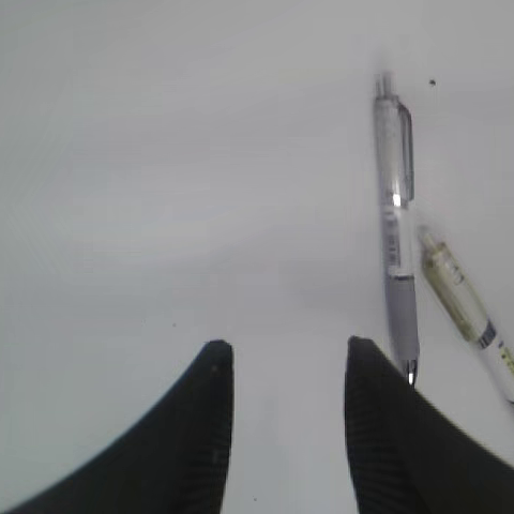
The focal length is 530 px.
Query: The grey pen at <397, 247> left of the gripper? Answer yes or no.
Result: no
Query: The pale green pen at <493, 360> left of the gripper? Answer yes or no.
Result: no
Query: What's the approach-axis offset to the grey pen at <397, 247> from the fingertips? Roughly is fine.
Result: 12cm from the fingertips.
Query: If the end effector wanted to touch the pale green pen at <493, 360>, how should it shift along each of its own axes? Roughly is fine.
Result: You'd move 10cm right, 7cm down and 11cm forward.
